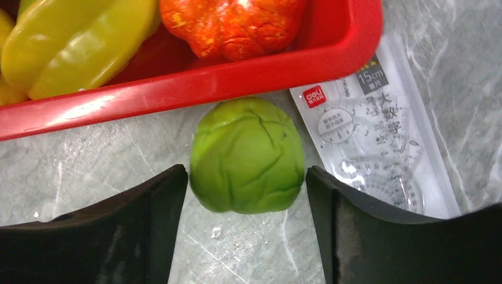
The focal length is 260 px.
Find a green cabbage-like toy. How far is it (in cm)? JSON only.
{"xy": [247, 155], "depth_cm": 12.6}
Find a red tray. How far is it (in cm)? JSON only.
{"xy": [177, 94], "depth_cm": 10.0}
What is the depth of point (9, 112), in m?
0.100
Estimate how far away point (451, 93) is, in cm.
18.2
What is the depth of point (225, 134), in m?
0.128
